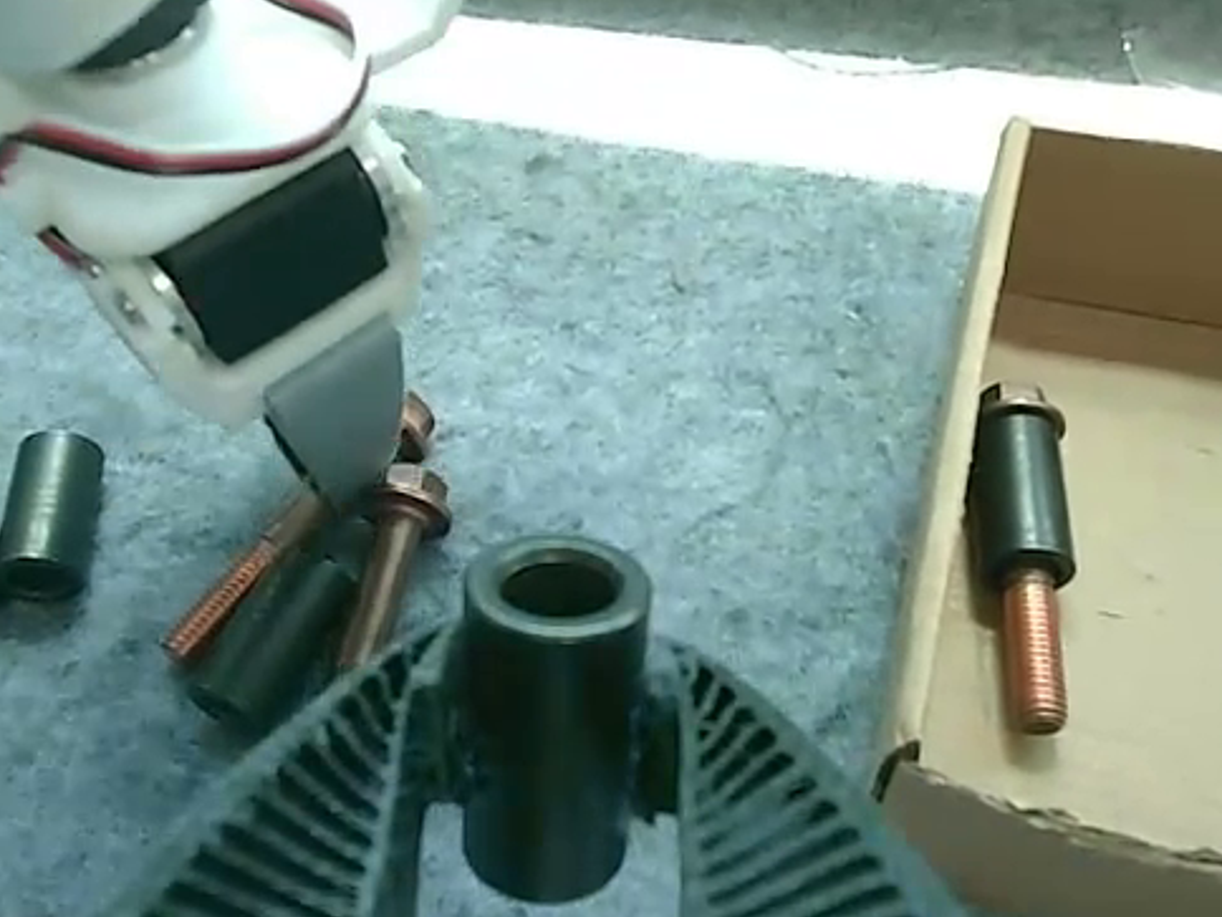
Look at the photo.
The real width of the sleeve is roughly 18 mm.
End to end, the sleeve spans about 39 mm.
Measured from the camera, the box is 175 mm away.
